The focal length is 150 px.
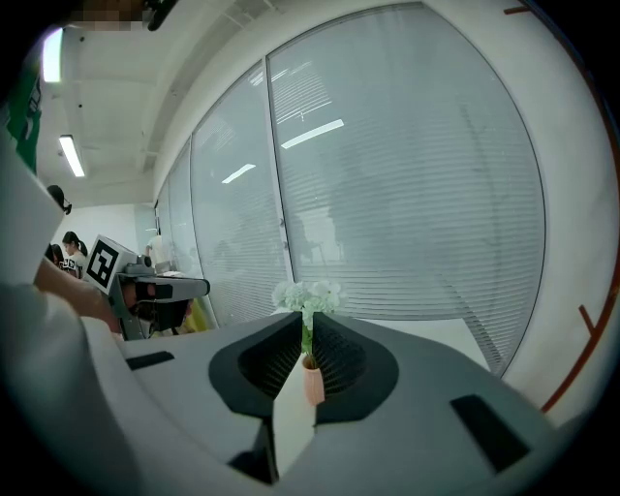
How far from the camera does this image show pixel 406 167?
0.404 meters

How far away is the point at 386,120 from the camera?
0.399 metres

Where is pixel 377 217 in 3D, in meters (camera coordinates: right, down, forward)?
(0.242, -0.094, 0.481)

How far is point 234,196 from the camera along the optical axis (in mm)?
811

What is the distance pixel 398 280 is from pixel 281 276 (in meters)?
0.524

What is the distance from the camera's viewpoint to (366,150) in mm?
456

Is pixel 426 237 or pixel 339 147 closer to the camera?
pixel 426 237

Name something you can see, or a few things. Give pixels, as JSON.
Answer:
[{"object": "vase", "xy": [312, 380]}]

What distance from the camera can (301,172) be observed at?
591 millimetres

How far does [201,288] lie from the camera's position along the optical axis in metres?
0.184

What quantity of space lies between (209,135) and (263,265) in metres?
1.178

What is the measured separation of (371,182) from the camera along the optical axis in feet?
1.543

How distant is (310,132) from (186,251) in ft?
5.724

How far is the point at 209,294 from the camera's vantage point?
123.8cm

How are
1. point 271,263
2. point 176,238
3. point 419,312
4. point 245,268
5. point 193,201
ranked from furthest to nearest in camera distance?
point 176,238
point 193,201
point 245,268
point 271,263
point 419,312

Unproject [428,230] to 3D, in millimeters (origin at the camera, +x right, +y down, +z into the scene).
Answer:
(398, -47, 403)

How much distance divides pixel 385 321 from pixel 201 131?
1.912 metres

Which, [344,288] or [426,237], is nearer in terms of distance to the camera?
[426,237]
